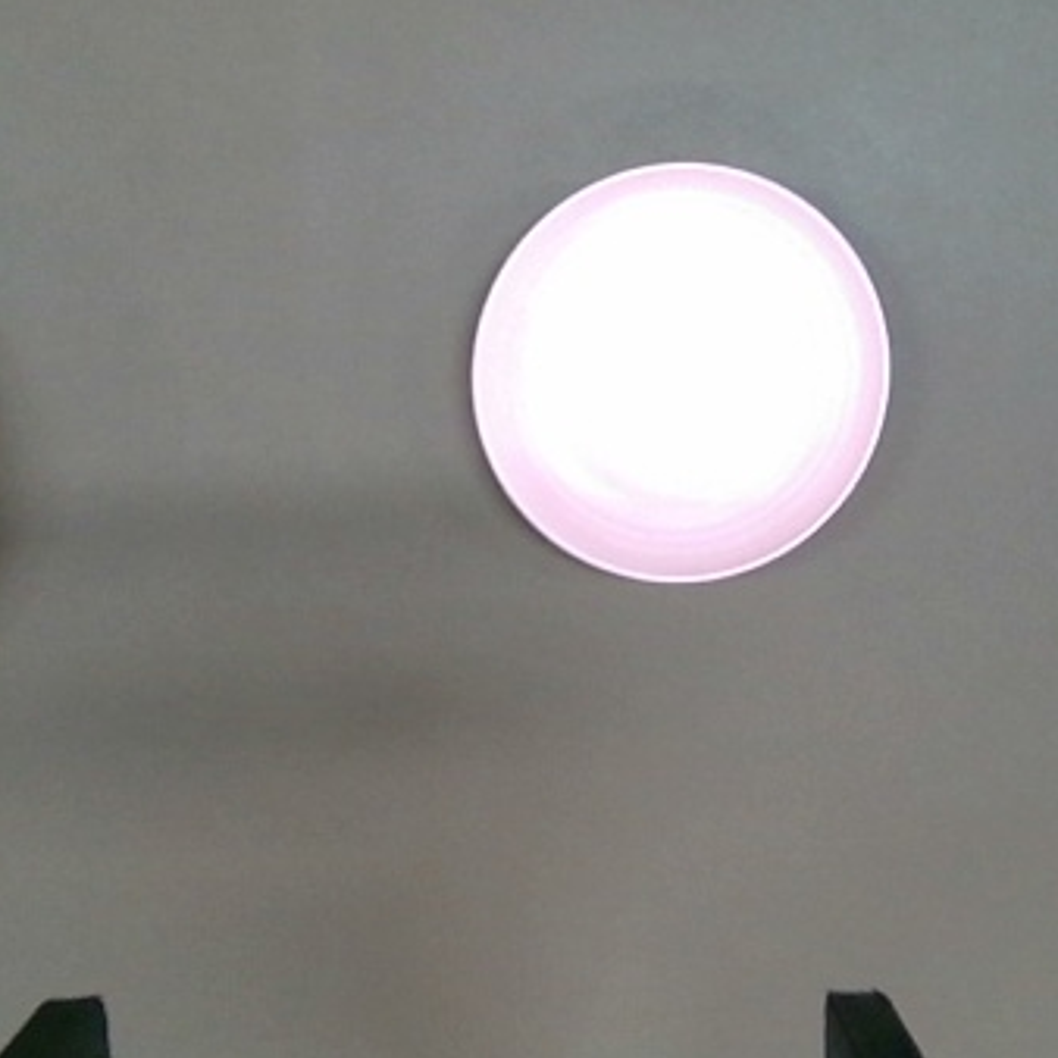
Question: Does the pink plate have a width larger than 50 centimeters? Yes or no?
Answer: no

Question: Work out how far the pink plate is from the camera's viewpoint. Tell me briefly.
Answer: From the viewpoint of this photo, the pink plate is 59.0 centimeters away.

